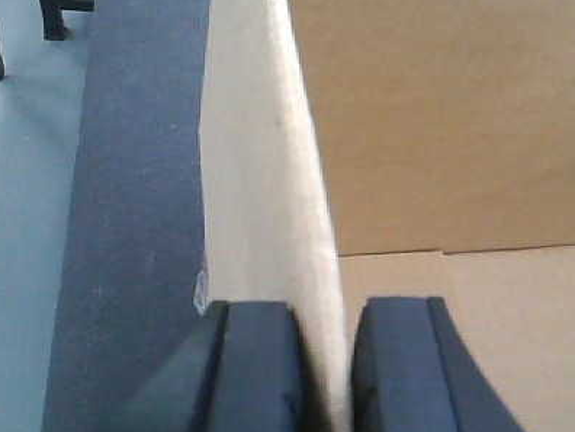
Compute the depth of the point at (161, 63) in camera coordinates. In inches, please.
24.1 in or so.
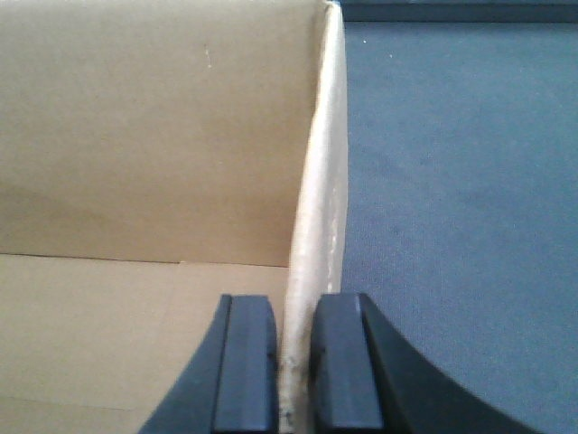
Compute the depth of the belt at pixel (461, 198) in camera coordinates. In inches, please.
21.1 in or so.
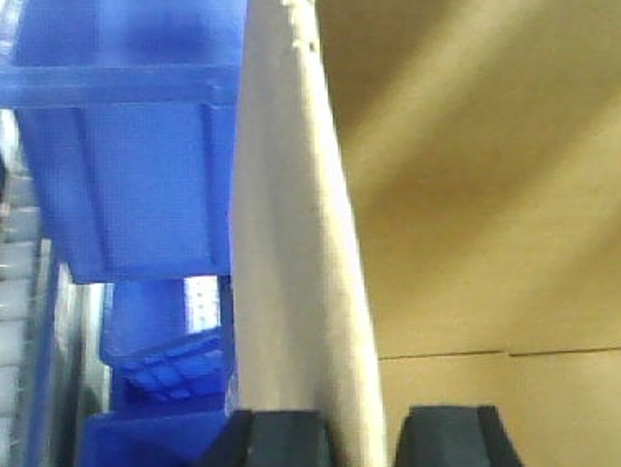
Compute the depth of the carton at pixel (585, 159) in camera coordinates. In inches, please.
11.1 in or so.
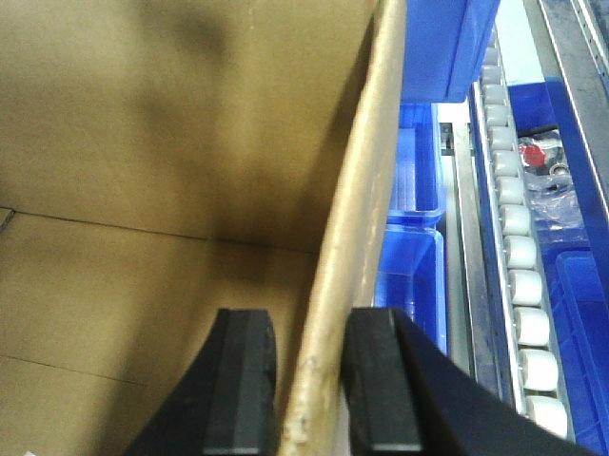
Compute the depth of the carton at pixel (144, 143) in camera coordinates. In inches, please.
11.4 in or so.
